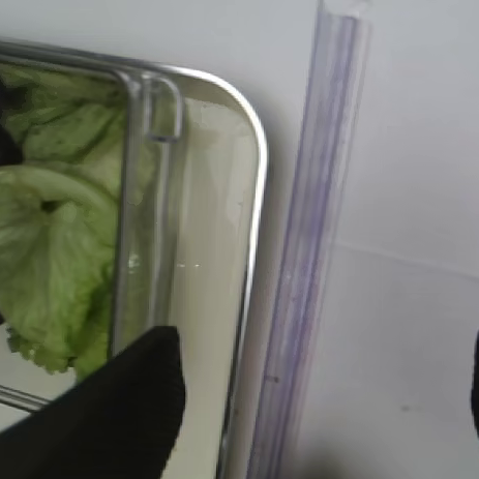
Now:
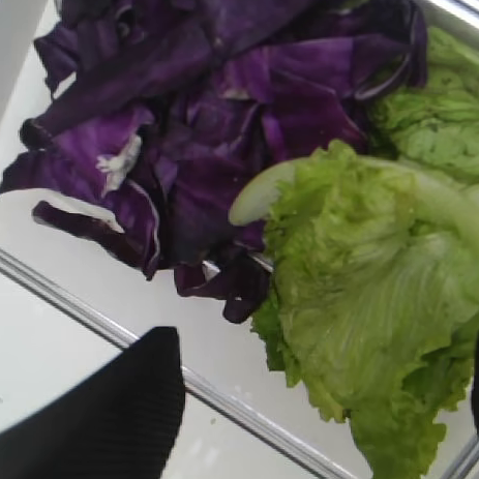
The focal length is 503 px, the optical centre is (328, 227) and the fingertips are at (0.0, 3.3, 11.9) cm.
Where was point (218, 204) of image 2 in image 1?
out of view
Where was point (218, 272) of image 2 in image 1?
out of view
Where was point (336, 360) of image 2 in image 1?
[42, 325]
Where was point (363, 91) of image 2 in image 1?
out of view
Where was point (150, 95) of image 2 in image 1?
out of view
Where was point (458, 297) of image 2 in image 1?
[98, 247]
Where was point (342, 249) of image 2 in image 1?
out of view
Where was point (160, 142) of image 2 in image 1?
out of view
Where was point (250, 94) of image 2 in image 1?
out of view
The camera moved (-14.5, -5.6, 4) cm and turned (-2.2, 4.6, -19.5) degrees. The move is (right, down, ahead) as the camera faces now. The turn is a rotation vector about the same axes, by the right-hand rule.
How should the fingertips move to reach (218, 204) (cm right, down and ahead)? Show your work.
In image 1: out of view, so can't triangulate
Estimated depth ≈ 17.7 cm
Right of the camera = (x - centre x) · depth / focal length = (218 - 328) · 17.7 / 503 = -3.9 cm
Down from the camera = (y - centre y) · depth / focal length = (204 - 227) · 17.7 / 503 = -0.8 cm
Offset = (right, down, depth) - fingertips = (-3.9, -0.8, 17.7) - (0.0, 3.3, 11.9) = (-3.9, -4.1, 5.8) cm
Between the fingers? no
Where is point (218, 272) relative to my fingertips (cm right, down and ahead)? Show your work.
In image 1: out of view, so can't triangulate
Estimated depth ≈ 18.4 cm
Right of the camera = (x - centre x) · depth / focal length = (218 - 328) · 18.4 / 503 = -4.0 cm
Down from the camera = (y - centre y) · depth / focal length = (272 - 227) · 18.4 / 503 = 1.6 cm
Offset = (right, down, depth) - fingertips = (-4.0, 1.6, 18.4) - (0.0, 3.3, 11.9) = (-4.0, -1.7, 6.5) cm
Between the fingers? no
